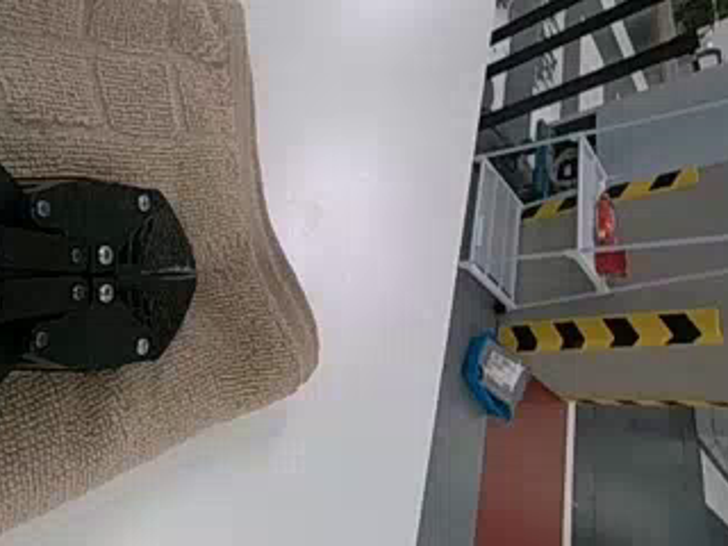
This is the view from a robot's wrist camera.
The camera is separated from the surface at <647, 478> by 3.56 m.
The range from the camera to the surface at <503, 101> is 2.50 m.
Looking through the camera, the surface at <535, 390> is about 2.39 m away.
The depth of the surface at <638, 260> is 1.92 m.
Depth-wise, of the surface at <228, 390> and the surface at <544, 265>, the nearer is the surface at <228, 390>.
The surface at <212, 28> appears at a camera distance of 0.21 m.
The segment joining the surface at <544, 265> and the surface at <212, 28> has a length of 2.13 m.
